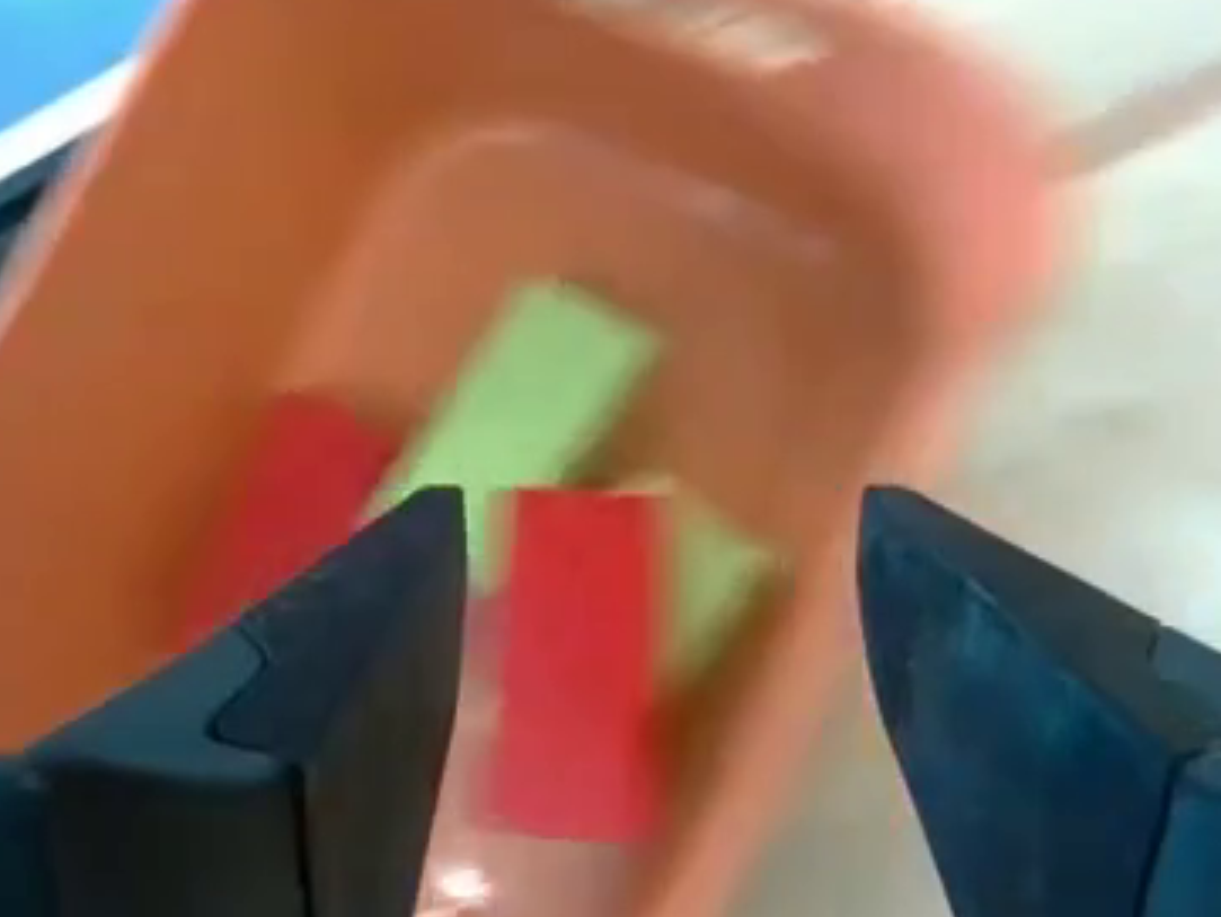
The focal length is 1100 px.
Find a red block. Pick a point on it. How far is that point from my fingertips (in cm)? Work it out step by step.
Where the fingertips would meet: at (674, 543), depth ≈ 11.0 cm
Red block: at (576, 769), depth ≈ 18.9 cm
Forward = object depth - fingertip depth = 18.9 - 11.0 = 7.9 cm
Right of the fingertips ≈ -0.9 cm
Down from the fingertips ≈ 5.3 cm
Distance = sqrt(forward^2 + right^2 + down^2) = sqrt(7.9^2 + (-0.9)^2 + 5.3^2) = 9.6 cm
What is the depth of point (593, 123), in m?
0.240
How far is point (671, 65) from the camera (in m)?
0.202
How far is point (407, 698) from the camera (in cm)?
8.0
